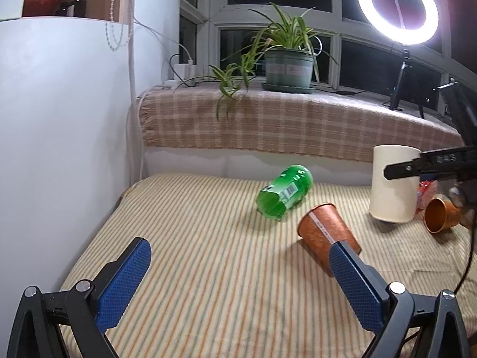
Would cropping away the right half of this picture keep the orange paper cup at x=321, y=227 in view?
No

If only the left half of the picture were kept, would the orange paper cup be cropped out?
Yes

